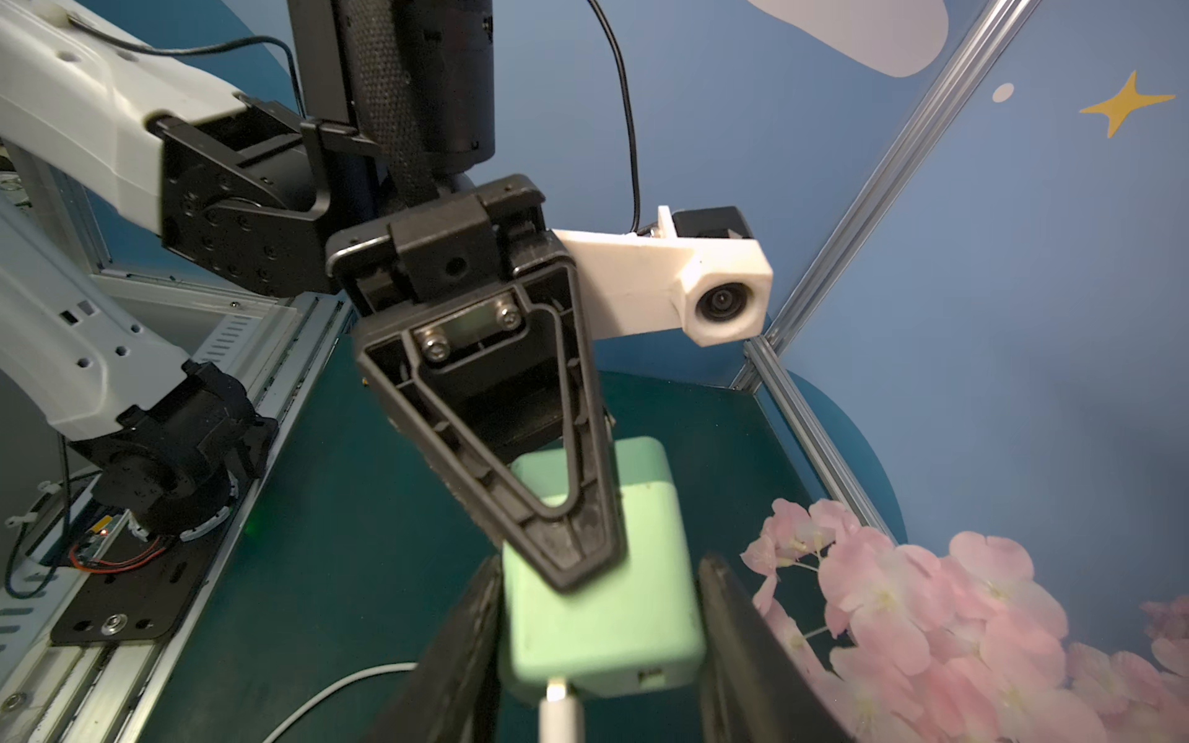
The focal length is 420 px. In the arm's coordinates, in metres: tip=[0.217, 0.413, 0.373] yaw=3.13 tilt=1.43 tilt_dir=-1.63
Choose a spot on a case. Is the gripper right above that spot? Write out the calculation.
Case: pixel (599, 617)
Where the gripper would land: (617, 589)
Gap right in the picture ≈ -0.007 m
Gap up in the picture ≈ -0.009 m
Picture right, in the arm's axes = (cos(yaw), sin(yaw)) = (cos(3.13), sin(3.13)) = (-1.000, 0.012)
Picture up, in the arm's axes = (-sin(yaw), cos(yaw)) = (-0.012, -1.000)
Move = gap right * picture right + gap up * picture up = -0.007 * (-1.000, 0.012) + (-0.009) * (-0.012, -1.000) = (0.007, 0.009) m
Target = tip + move = (0.217, 0.413) + (0.007, 0.009) = (0.224, 0.422) m
Length of the move = sqrt(0.007^2 + 0.009^2) = 0.011 m
Lined up (within 0.02 m)? 0.011 < 0.02, so yes
